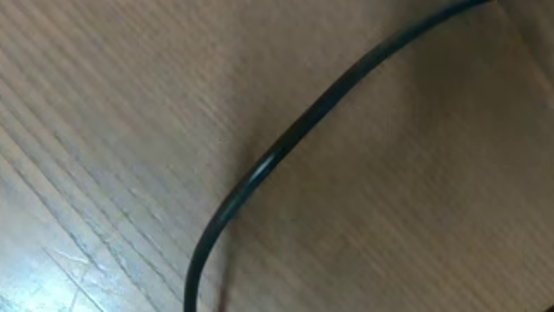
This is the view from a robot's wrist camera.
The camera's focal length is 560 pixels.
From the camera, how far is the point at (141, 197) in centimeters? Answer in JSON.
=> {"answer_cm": 22.5}
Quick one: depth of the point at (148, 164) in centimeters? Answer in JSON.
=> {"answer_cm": 22.7}
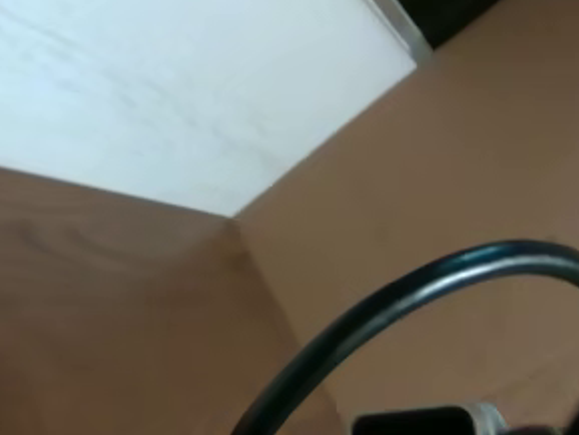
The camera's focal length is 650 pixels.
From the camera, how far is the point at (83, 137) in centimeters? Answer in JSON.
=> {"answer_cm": 65.6}
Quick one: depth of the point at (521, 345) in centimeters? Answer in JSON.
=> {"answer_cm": 83.4}
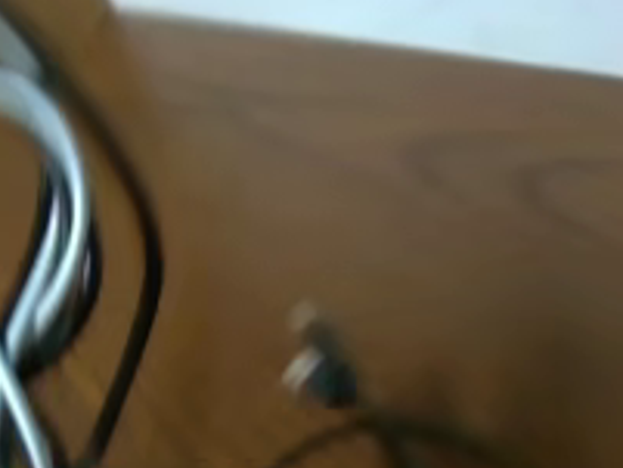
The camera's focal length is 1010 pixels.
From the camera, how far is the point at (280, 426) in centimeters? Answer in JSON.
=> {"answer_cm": 47.5}
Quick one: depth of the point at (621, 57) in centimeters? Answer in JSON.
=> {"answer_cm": 60.1}
